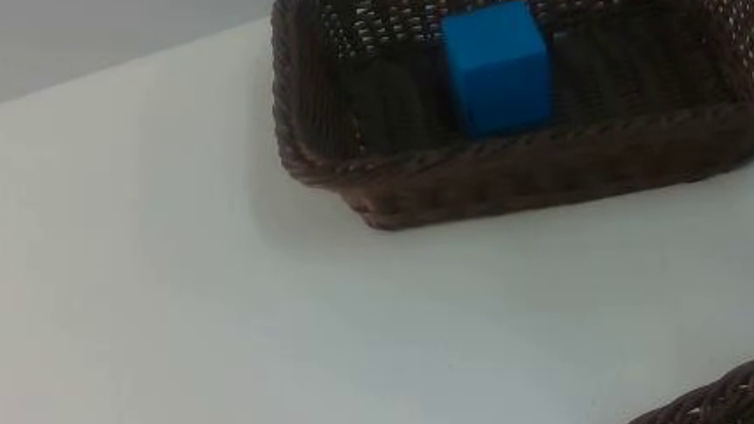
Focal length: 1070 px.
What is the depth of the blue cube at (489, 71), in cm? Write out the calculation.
Real span ≈ 5.5 cm
Endpoints: (451, 80), (549, 59)
Span in pixels = √((549 − 451)² + (80 − 59)²) = 100 px
Depth = focal length × real span / span in pixels = 1070 × 5.5 / 100 = 58.9 cm
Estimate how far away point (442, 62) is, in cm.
67.1
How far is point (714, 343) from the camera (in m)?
0.53
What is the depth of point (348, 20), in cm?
66.6
